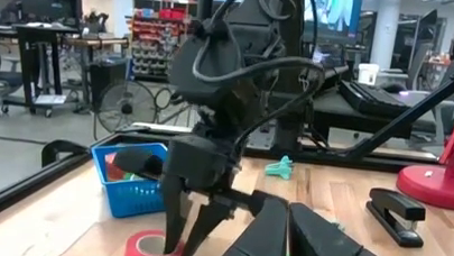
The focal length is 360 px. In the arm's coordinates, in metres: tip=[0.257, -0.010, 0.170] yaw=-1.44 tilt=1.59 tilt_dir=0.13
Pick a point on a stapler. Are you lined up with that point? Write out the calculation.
Stapler: pixel (389, 201)
Where the gripper would land if lowered straight down: below the picture
Error right in the picture: about 0.181 m
Error up in the picture: about 0.344 m
Picture right, in the arm's axes = (cos(yaw), sin(yaw)) = (cos(-1.44), sin(-1.44)) = (0.130, -0.991)
Picture up, in the arm's axes = (-sin(yaw), cos(yaw)) = (0.991, 0.130)
Move = error right * picture right + error up * picture up = 0.181 * (0.130, -0.991) + 0.344 * (0.991, 0.130) = (0.364, -0.135) m
Target = tip + move = (0.257, -0.010) + (0.364, -0.135) = (0.621, -0.145) m
Length of the move = sqrt(0.364^2 + (-0.135)^2) = 0.388 m
Lined up (within 0.02 m)? 0.388 >= 0.02, so no
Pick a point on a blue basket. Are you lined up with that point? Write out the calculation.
Blue basket: pixel (132, 195)
Where the gripper would land if lowered straight down: below the picture
Error right in the picture: about -0.152 m
Error up in the picture: about 0.309 m
Picture right, in the arm's axes = (cos(yaw), sin(yaw)) = (cos(-1.44), sin(-1.44)) = (0.130, -0.991)
Picture up, in the arm's axes = (-sin(yaw), cos(yaw)) = (0.991, 0.130)
Move = error right * picture right + error up * picture up = -0.152 * (0.130, -0.991) + 0.309 * (0.991, 0.130) = (0.286, 0.191) m
Target = tip + move = (0.257, -0.010) + (0.286, 0.191) = (0.543, 0.181) m
Length of the move = sqrt(0.286^2 + 0.191^2) = 0.344 m
Lined up (within 0.02 m)? 0.344 >= 0.02, so no
